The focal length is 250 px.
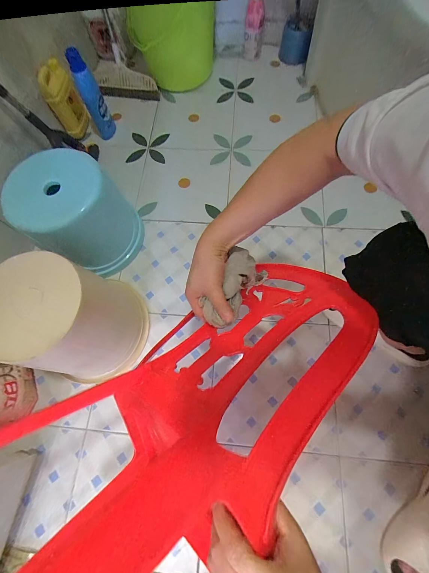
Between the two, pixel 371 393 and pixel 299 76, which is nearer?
pixel 371 393

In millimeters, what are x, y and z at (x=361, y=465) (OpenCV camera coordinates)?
(327, 397, 557)

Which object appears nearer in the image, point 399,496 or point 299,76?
point 399,496

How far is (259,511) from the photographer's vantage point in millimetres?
229

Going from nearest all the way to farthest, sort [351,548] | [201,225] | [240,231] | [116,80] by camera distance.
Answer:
[240,231], [351,548], [201,225], [116,80]

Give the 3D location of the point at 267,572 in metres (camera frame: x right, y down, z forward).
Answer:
(0.045, 0.241, 0.211)

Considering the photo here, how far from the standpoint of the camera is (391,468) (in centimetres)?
54.3

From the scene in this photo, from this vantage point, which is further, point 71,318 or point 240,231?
point 71,318

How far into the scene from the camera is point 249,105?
101.2cm

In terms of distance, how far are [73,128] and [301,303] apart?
3.367 feet

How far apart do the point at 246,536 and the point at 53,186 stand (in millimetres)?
718

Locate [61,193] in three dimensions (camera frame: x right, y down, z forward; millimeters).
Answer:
(-371, -226, 607)

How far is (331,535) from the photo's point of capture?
525 millimetres

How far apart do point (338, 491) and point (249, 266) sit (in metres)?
0.53

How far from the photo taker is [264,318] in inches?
15.44

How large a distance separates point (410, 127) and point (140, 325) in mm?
626

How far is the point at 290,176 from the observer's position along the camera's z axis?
12.96 inches

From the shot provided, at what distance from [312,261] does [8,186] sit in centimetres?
76.9

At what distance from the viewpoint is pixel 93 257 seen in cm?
69.1

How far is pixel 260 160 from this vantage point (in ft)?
2.98

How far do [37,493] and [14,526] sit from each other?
0.225 feet

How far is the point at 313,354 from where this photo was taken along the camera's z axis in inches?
25.41

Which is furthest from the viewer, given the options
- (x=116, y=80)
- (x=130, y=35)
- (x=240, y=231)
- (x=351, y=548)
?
(x=116, y=80)
